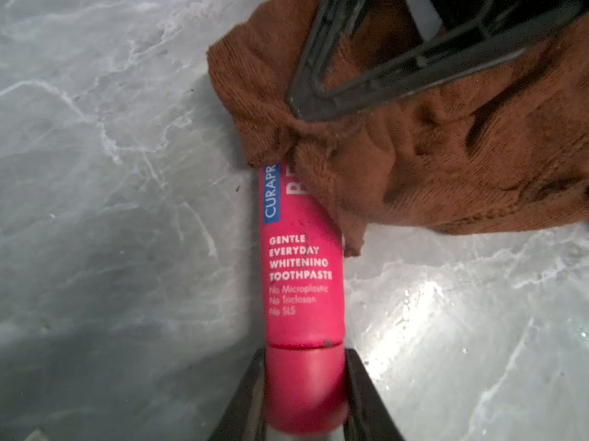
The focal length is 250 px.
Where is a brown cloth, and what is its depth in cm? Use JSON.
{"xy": [507, 150], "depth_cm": 11.6}
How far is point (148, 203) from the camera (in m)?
0.105
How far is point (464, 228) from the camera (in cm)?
11.2
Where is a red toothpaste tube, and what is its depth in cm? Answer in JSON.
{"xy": [306, 408], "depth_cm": 7.6}
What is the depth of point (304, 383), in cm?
7.8
